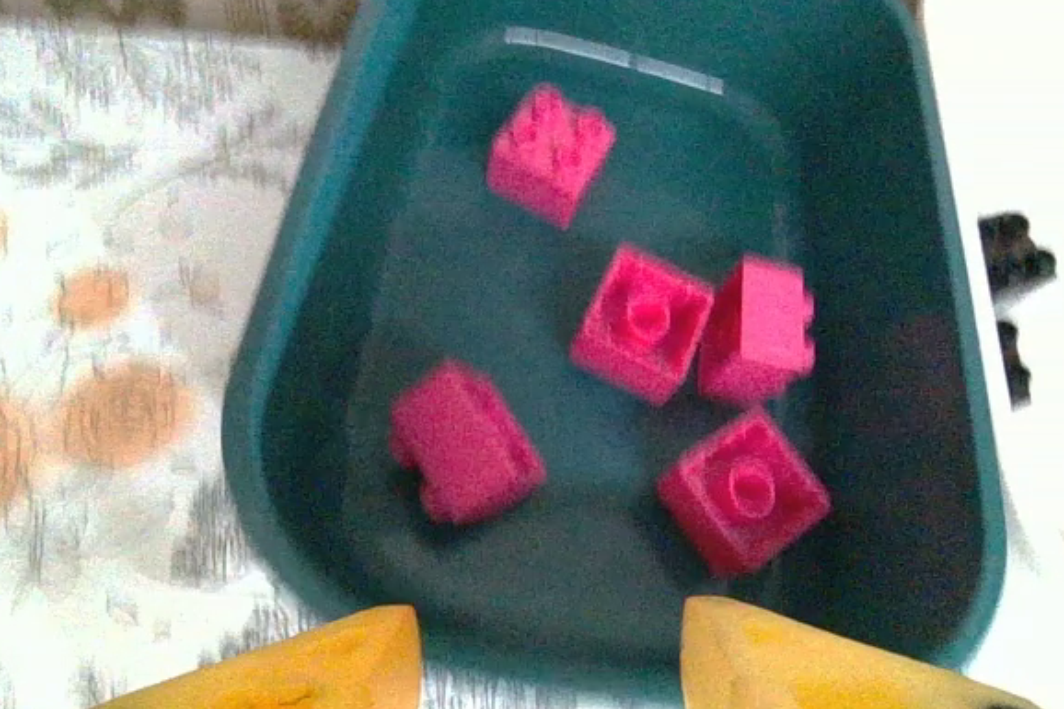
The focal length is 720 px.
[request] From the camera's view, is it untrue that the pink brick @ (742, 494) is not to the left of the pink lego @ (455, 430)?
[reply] no
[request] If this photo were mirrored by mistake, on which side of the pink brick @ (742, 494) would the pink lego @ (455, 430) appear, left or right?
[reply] right
